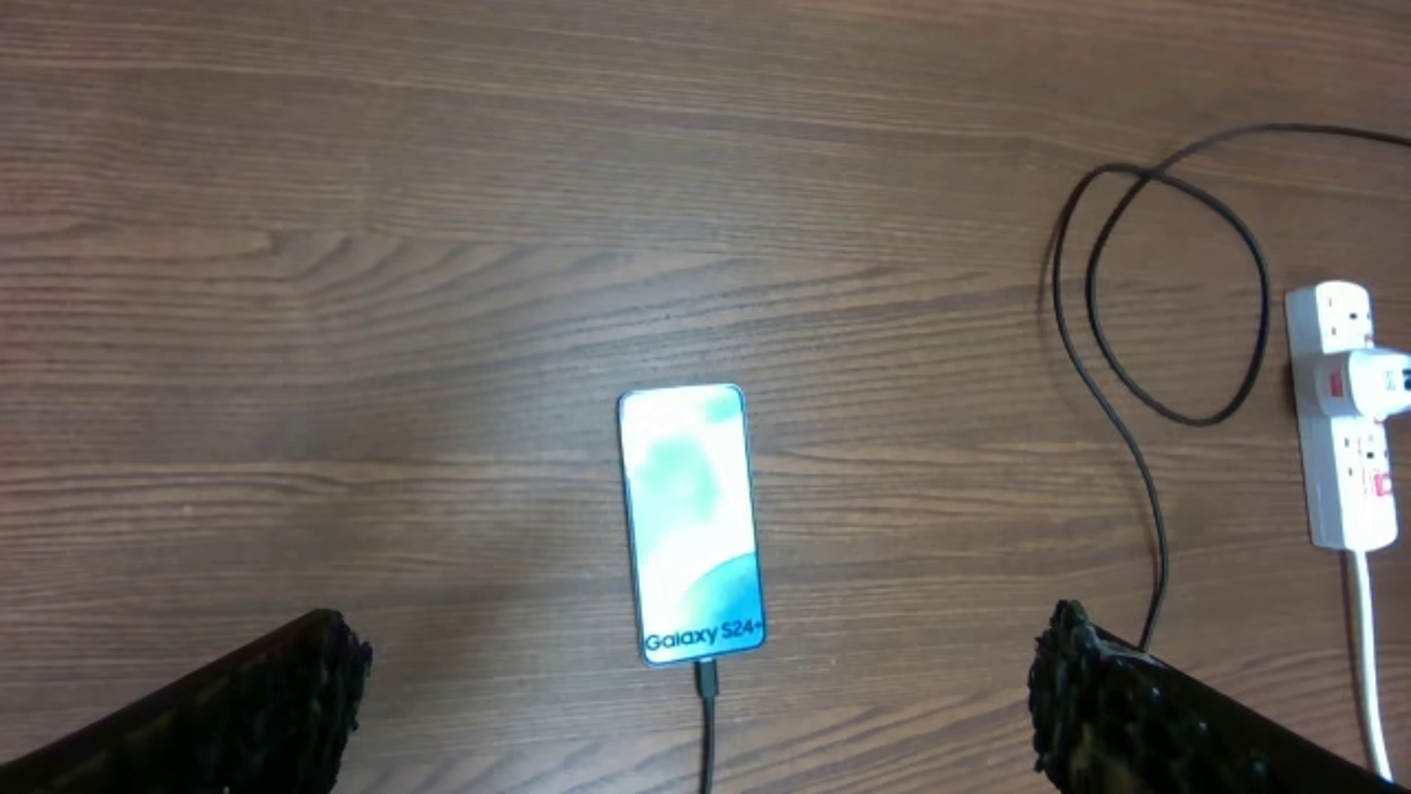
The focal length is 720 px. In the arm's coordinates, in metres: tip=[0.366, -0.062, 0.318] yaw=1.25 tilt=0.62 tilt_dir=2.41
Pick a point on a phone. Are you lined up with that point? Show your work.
Phone: pixel (684, 426)
Going straight down, the gripper lands at: (544, 515)
Error right in the picture ≈ 0.078 m
Error up in the picture ≈ 0.052 m
Picture right, in the arm's axes = (cos(yaw), sin(yaw)) = (cos(1.25), sin(1.25)) = (0.315, 0.949)
Picture up, in the arm's axes = (-sin(yaw), cos(yaw)) = (-0.949, 0.315)
Move = error right * picture right + error up * picture up = 0.078 * (0.315, 0.949) + 0.052 * (-0.949, 0.315) = (-0.025, 0.090) m
New position = tip + move = (0.366, -0.062) + (-0.025, 0.090) = (0.341, 0.028) m
Length of the move = sqrt((-0.025)^2 + 0.090^2) = 0.093 m
Lined up (within 0.02 m)? 0.093 >= 0.02, so no
